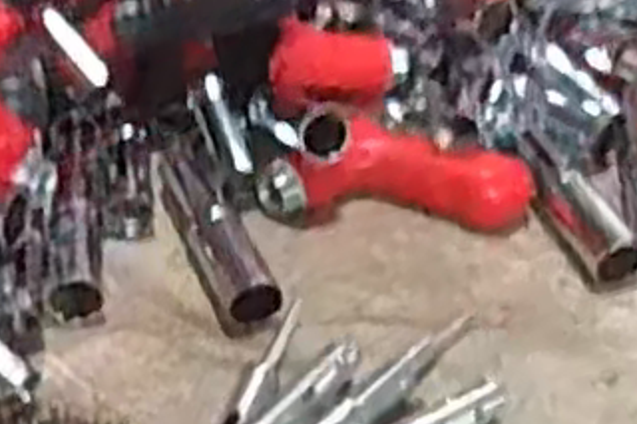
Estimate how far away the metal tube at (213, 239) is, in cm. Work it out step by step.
Endpoints: (168, 146), (261, 324)
True span ≈ 10.5 cm
Span in the image = sqrt((261 - 168)^2 + (324 - 146)^2) = 201 px
Focal length ≈ 1290 px
Depth = focal length * true span / span in the image = 1290 * 10.5 / 201 = 67.4 cm
